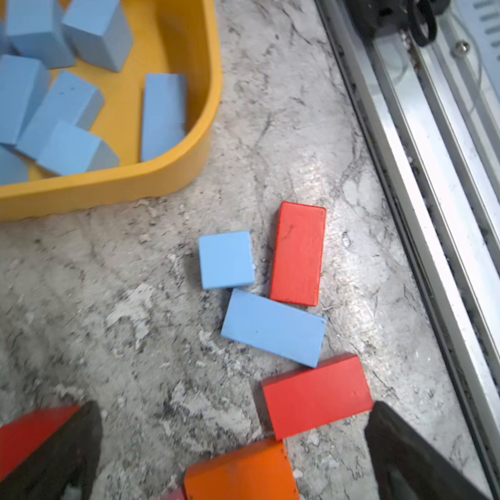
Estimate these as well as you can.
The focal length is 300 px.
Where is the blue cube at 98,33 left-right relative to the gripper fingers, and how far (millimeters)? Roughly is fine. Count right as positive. -80
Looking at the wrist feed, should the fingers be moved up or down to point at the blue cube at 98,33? up
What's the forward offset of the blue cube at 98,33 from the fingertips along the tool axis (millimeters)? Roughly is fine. 159
